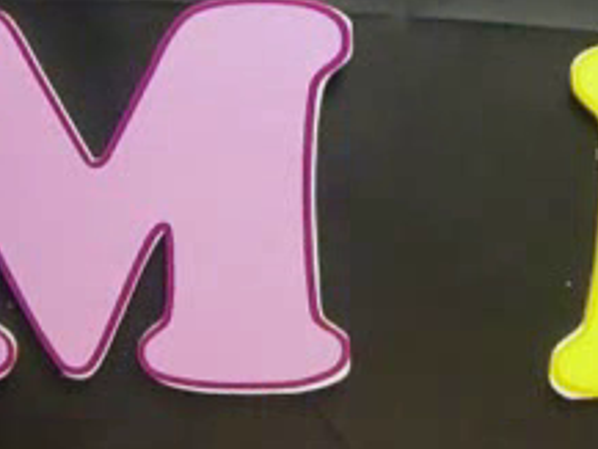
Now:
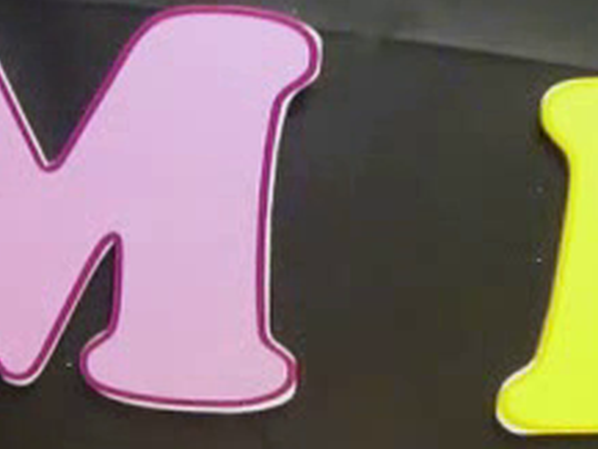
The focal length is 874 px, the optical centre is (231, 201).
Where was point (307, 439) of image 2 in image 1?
[365, 416]
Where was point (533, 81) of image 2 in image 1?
[561, 49]
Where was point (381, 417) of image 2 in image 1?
[437, 390]
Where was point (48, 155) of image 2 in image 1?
[94, 152]
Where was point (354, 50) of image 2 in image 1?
[384, 31]
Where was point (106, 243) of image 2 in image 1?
[155, 234]
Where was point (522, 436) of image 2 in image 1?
[577, 401]
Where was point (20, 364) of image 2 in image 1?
[79, 359]
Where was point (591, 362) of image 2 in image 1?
out of view
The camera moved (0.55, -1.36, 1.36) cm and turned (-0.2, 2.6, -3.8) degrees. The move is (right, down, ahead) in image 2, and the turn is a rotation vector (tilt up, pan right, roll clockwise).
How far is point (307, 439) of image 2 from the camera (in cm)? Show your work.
Match in image 1: (365, 416)
Lens distortion: too large to triangulate
Depth: about 64.4 cm
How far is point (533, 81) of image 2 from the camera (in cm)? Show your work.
Match in image 1: (561, 49)
Lens distortion: too large to triangulate
Depth: about 64.6 cm
